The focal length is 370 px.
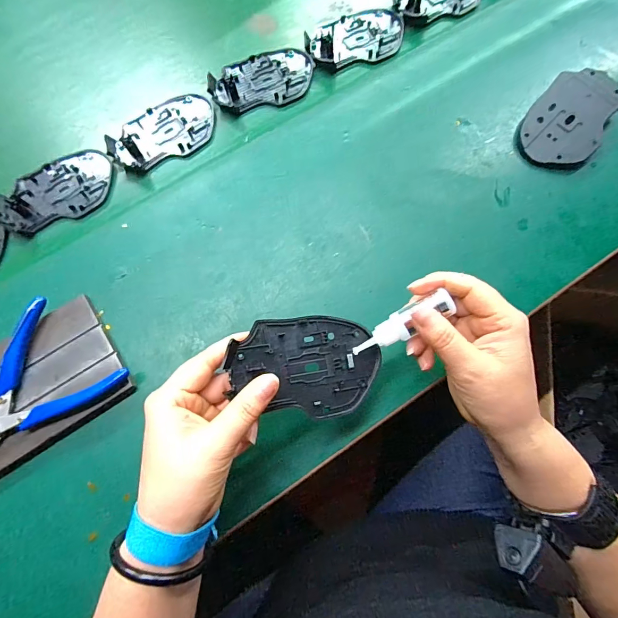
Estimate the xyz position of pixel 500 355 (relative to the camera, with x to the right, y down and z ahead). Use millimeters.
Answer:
(128, 31, 246)

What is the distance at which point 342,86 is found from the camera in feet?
1.338

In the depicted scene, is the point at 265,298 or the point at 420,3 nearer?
the point at 265,298

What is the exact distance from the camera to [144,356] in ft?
1.079

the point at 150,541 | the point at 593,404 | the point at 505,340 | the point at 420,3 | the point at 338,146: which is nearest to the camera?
the point at 150,541

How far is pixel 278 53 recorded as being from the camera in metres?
0.418

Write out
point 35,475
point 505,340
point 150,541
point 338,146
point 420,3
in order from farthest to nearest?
point 420,3, point 338,146, point 35,475, point 505,340, point 150,541

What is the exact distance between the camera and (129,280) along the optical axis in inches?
13.73

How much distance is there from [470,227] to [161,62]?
0.388 m

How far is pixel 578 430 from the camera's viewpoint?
2.469ft

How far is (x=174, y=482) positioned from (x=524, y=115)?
0.449 meters

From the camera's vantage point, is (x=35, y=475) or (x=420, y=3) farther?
(x=420, y=3)

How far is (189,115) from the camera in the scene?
15.83 inches

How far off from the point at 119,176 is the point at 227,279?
16.7cm

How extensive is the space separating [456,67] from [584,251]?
238mm

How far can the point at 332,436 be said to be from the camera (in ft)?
1.034

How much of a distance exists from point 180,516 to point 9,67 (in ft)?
1.739

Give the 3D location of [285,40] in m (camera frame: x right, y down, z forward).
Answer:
(-0.027, -0.310, 0.428)

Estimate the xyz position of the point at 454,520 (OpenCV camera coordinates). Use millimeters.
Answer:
(163, 237, 413)

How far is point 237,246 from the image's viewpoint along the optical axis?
1.163ft

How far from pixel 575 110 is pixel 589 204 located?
0.095 metres

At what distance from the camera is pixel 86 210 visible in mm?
378

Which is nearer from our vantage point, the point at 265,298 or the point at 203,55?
the point at 265,298
